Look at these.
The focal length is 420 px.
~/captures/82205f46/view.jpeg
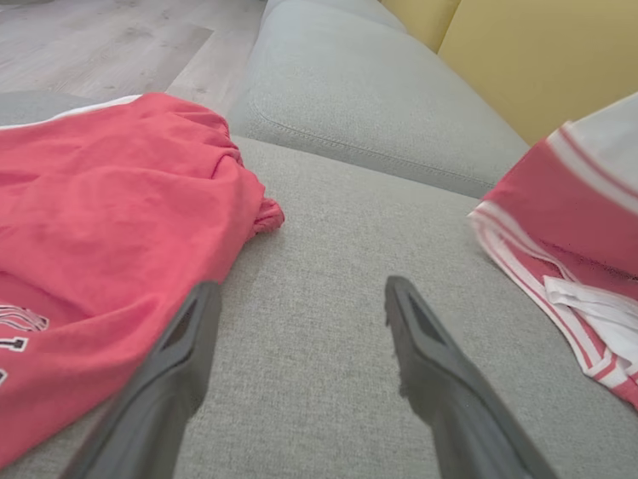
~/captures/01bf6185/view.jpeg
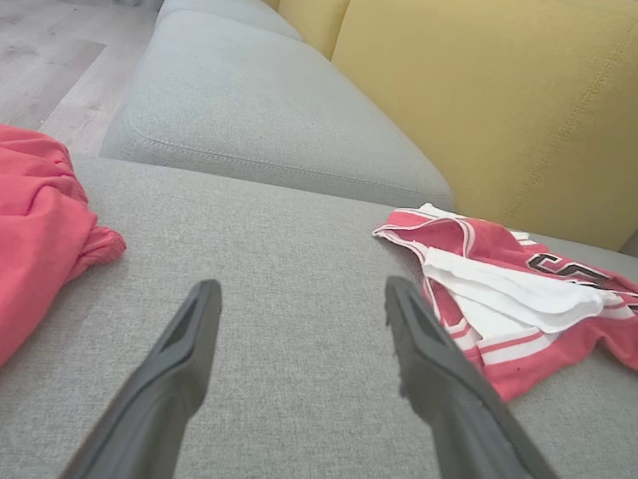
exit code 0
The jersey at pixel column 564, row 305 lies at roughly 30.0cm from the camera.
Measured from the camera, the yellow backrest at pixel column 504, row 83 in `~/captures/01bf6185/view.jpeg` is 71.8cm away.
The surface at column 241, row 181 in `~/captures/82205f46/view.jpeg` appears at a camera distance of 24.1cm.
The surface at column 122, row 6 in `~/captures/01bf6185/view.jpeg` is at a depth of 296.1cm.
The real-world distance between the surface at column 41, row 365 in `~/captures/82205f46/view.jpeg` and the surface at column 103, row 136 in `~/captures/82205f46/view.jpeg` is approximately 17.0cm.
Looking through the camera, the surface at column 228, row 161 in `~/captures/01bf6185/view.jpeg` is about 56.4cm away.
